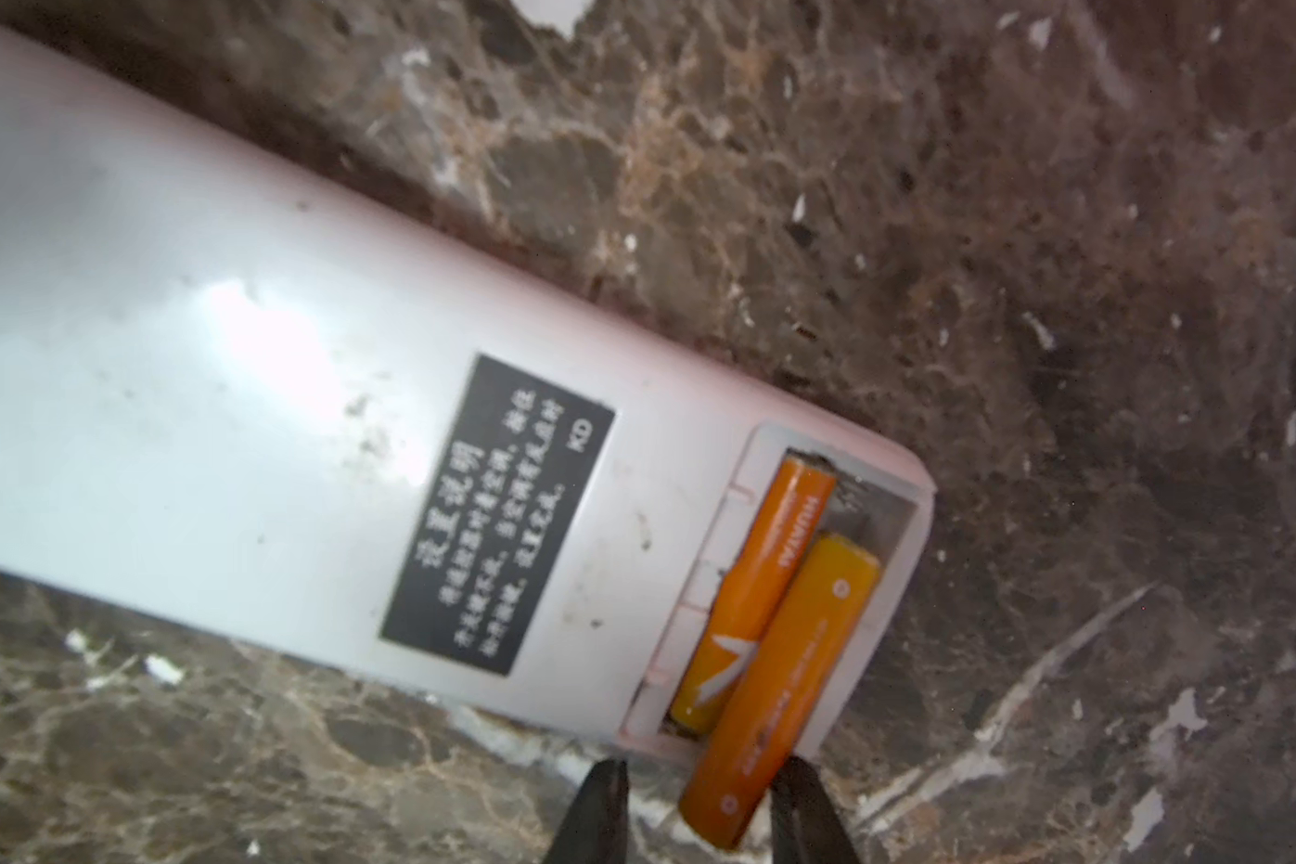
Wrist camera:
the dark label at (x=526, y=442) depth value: 7.5cm
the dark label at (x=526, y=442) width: 1.7cm
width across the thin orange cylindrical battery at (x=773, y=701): 1.0cm
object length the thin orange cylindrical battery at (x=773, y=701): 4.4cm
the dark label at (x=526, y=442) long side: 3.6cm
